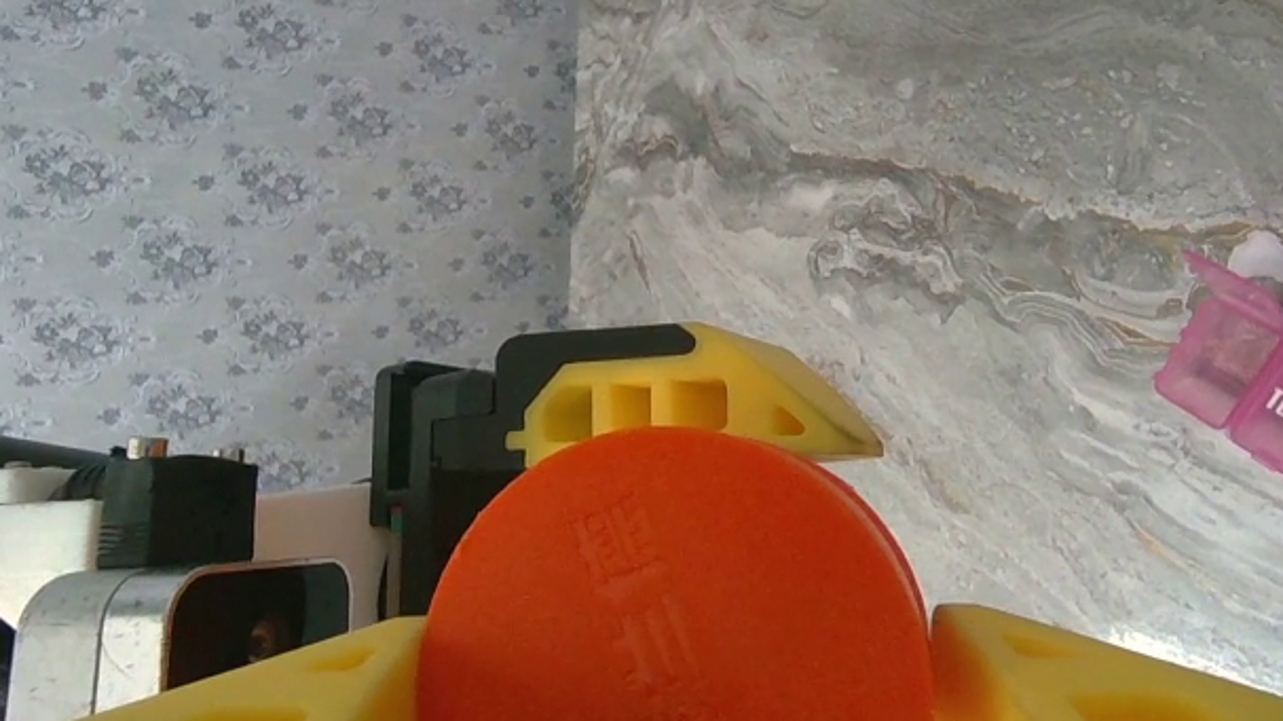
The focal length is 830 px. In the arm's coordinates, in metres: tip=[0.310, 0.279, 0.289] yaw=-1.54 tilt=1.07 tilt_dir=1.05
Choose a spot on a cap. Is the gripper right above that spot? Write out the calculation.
Cap: at (677, 656)
Spot straight below the gripper: (688, 651)
Gap right in the picture ≈ 0.012 m
Gap up in the picture ≈ 0.006 m
Picture right, in the arm's axes = (cos(yaw), sin(yaw)) = (cos(-1.54), sin(-1.54)) = (0.031, -1.000)
Picture up, in the arm's axes = (-sin(yaw), cos(yaw)) = (1.000, 0.031)
Move = gap right × picture right + gap up × picture up = 0.012 × (0.031, -1.000) + 0.006 × (1.000, 0.031) = (0.006, -0.012) m
Target = tip + move = (0.310, 0.279) + (0.006, -0.012) = (0.316, 0.267) m
Length of the move = √(0.006² + (-0.012)²) = 0.013 m
Lined up (within 0.02 m)? 0.013 < 0.02, so yes
